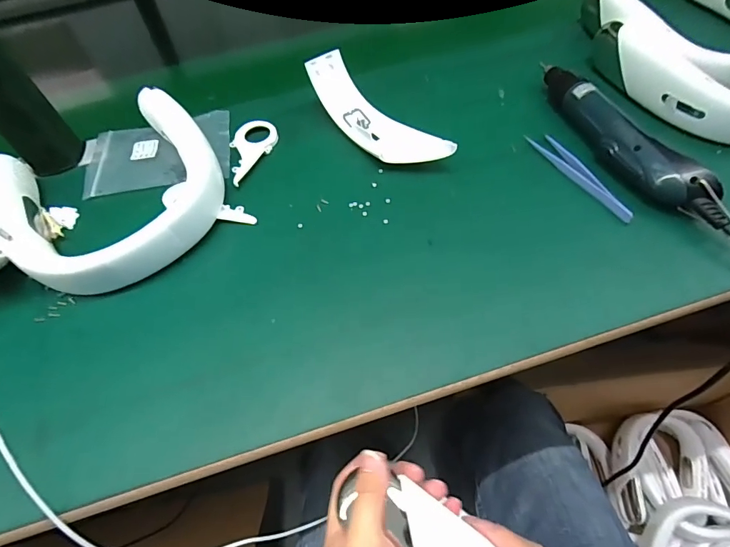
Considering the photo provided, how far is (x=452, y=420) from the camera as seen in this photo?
3.183 ft

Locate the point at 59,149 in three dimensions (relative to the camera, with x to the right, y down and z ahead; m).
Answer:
(-0.312, -0.127, 0.439)

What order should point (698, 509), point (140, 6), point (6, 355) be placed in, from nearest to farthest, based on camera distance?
point (6, 355) < point (698, 509) < point (140, 6)

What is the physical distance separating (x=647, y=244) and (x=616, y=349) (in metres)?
0.888

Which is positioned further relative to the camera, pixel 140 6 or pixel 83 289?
pixel 140 6

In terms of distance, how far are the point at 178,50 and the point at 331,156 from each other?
3.824 ft

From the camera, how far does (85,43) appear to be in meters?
1.162

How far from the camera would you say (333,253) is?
376 millimetres

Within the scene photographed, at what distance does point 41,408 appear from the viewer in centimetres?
32.1

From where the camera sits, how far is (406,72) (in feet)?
1.714

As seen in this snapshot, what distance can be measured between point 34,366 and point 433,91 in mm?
471

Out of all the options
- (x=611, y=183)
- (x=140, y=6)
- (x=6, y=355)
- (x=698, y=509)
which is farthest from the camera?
(x=140, y=6)

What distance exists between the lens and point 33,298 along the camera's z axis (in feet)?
1.224

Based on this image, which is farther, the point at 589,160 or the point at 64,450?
the point at 589,160

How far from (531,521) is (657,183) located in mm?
346

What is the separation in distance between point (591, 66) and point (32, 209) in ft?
1.963

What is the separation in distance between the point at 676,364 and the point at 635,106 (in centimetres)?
79.3

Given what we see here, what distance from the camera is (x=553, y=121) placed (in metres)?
0.448

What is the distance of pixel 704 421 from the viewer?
0.900 metres

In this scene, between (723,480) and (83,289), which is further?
(723,480)

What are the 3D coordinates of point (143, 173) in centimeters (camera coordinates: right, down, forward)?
(-23.1, -10.5, 45.0)

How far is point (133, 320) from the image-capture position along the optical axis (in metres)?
0.363

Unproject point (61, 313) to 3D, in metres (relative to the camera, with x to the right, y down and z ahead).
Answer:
(-0.257, 0.034, 0.363)
